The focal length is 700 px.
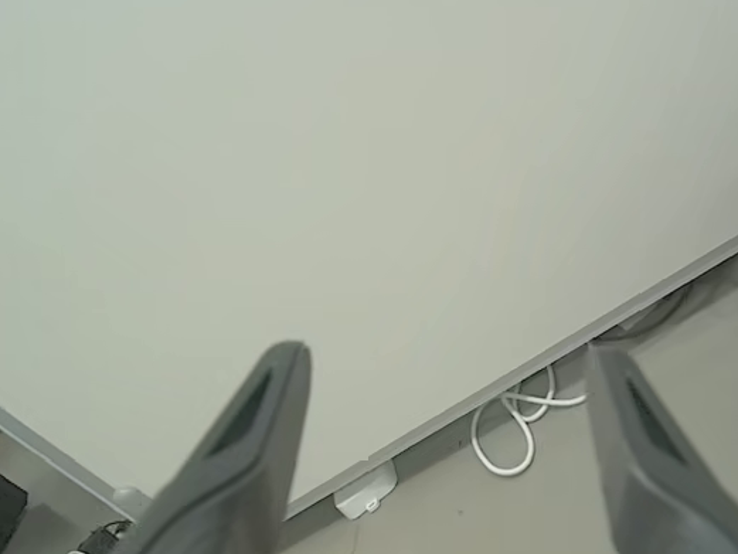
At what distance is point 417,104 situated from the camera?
0.681 meters

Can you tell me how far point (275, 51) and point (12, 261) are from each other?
375mm

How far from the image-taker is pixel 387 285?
78.0 centimetres

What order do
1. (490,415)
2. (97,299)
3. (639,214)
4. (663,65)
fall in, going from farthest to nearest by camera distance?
(490,415) > (97,299) > (639,214) > (663,65)

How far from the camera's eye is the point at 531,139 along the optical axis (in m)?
0.689

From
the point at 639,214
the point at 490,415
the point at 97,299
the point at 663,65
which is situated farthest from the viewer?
the point at 490,415

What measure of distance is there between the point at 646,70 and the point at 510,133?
0.142 metres

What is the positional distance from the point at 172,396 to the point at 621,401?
33.06 inches

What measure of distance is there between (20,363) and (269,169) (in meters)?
0.401

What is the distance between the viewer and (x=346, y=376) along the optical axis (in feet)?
2.773

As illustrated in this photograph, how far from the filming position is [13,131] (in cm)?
72.3

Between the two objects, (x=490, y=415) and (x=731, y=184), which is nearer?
(x=731, y=184)

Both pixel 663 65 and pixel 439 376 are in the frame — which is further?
pixel 439 376

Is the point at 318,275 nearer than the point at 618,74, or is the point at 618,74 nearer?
the point at 618,74

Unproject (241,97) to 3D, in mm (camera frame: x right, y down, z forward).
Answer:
(-120, -170, 692)

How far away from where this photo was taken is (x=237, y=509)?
0.080 m

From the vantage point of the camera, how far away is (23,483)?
7.715 feet

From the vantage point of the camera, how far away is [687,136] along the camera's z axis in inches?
26.62

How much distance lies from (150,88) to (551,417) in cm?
57.3

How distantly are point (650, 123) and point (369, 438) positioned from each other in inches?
20.04

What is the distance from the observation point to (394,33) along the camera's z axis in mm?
652

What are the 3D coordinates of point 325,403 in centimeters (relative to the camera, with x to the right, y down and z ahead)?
(-5.4, 15.6, 85.5)

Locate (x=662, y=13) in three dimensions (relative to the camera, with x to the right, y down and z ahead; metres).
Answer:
(0.268, -0.243, 0.623)
